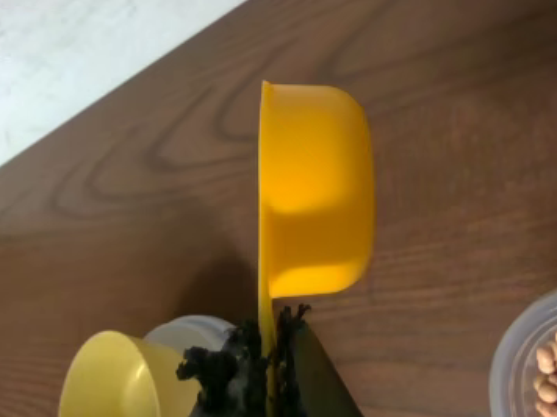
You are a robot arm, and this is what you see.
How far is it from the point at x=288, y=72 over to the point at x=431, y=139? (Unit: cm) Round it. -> ~13 cm
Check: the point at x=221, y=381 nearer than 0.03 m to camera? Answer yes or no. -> no
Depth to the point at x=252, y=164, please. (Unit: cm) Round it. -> ~39 cm
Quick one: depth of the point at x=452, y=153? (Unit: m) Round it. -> ~0.29 m
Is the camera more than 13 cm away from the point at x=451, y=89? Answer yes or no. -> yes
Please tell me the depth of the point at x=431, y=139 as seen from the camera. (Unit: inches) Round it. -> ~12 in
